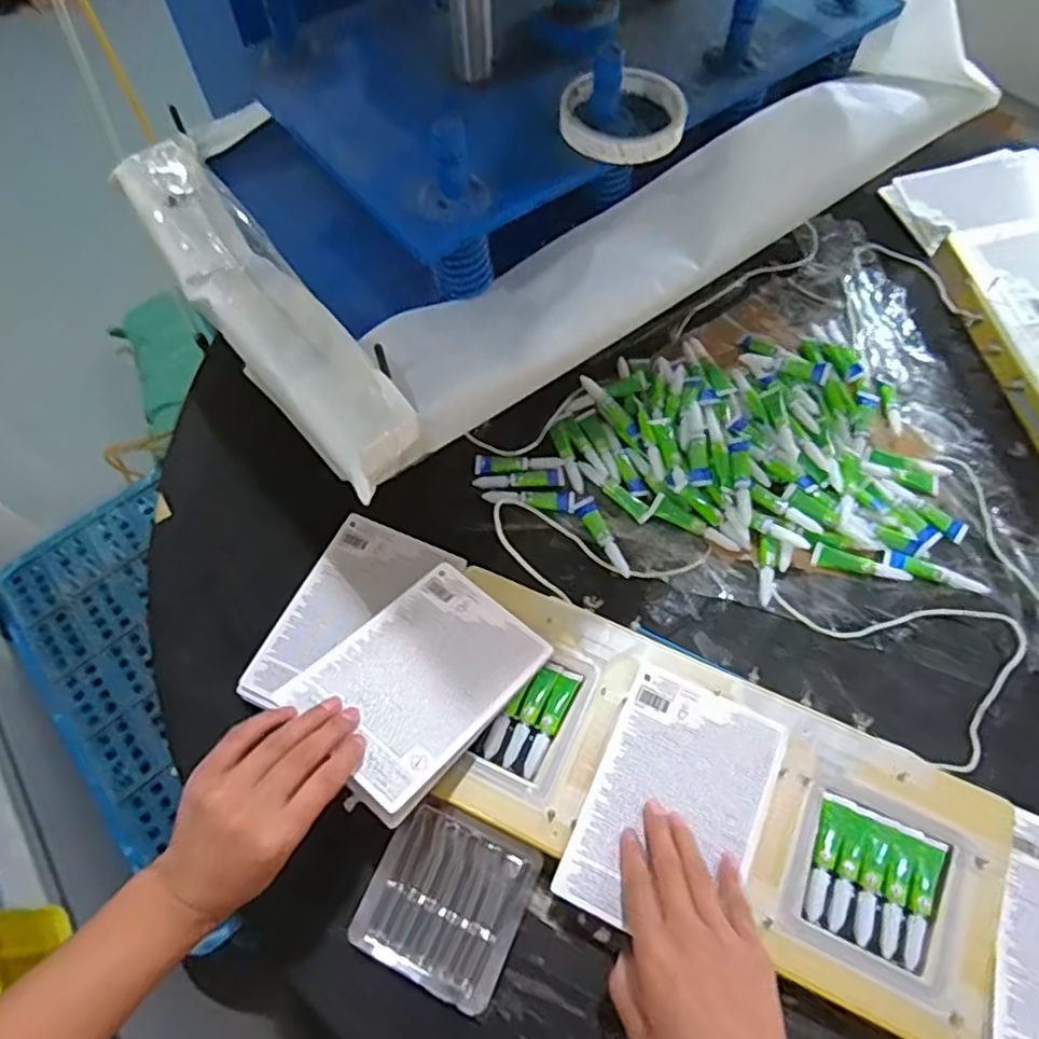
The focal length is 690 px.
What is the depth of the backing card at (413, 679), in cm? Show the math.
Endpoints: (349, 785), (517, 617)
Physical size ≈ 16.8 cm
Apparent size = sqrt((517 - 349)^2 + (785 - 617)^2) = 238 px
Depth = focal length * physical size / apparent size = 690 * 16.8 / 238 = 48.7 cm
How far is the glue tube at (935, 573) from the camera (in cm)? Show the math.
Endpoints: (880, 557), (990, 590)
Physical size ≈ 9.8 cm
Apparent size = sqrt((990 - 880)^2 + (590 - 557)^2) = 115 px
Depth = focal length * physical size / apparent size = 690 * 9.8 / 115 = 58.8 cm
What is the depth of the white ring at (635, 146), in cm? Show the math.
Endpoints: (558, 115), (688, 115)
Physical size ≈ 9.5 cm
Apparent size = 688 - 558 = 130 px
Depth = focal length * physical size / apparent size = 690 * 9.5 / 130 = 50.4 cm
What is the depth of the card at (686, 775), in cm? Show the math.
Endpoints: (712, 692), (616, 927)
Physical size ≈ 17.6 cm
Apparent size = sqrt((712 - 616)^2 + (927 - 692)^2) = 254 px
Depth = focal length * physical size / apparent size = 690 * 17.6 / 254 = 47.8 cm
